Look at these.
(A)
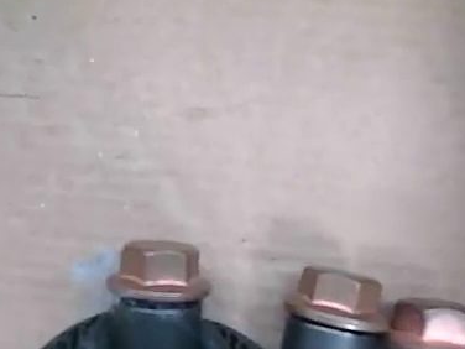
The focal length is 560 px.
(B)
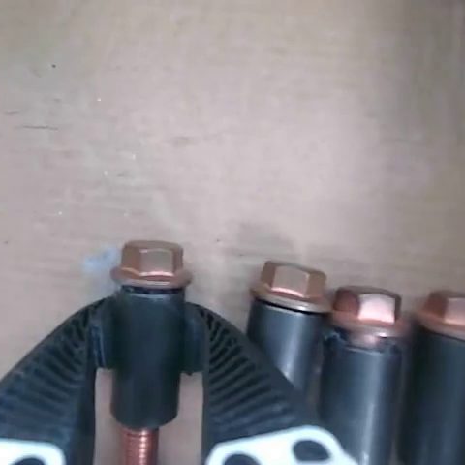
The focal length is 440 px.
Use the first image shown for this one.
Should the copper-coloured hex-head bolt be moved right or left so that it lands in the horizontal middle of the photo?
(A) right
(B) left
(A)
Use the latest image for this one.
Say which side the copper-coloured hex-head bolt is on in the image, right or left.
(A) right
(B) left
(B)
